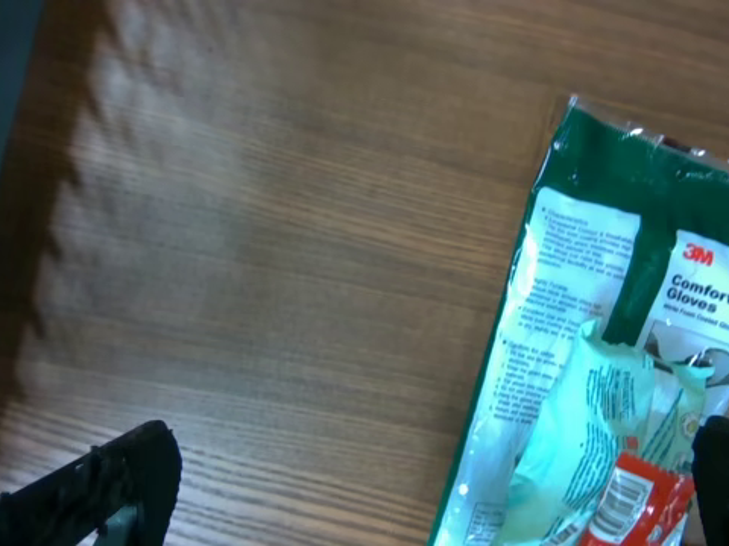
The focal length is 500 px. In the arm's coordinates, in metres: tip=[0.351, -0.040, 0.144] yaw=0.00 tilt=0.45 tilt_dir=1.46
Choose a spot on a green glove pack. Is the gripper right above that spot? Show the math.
Green glove pack: pixel (649, 319)
Spot straight below the gripper: (418, 339)
Gap right in the image ≈ 0.113 m
Gap up in the image ≈ 0.012 m
Image right, in the arm's axes = (cos(yaw), sin(yaw)) = (cos(0.00), sin(0.00)) = (1.000, 0.000)
Image up, in the arm's axes = (-sin(yaw), cos(yaw)) = (0.000, 1.000)
Move = gap right × image right + gap up × image up = 0.113 × (1.000, 0.000) + 0.012 × (0.000, 1.000) = (0.113, 0.012) m
Target = tip + move = (0.351, -0.040) + (0.113, 0.012) = (0.464, -0.028) m
Distance to move = √(0.113² + 0.012²) = 0.114 m
Lined up (within 0.02 m)? 0.114 ≥ 0.02, so no
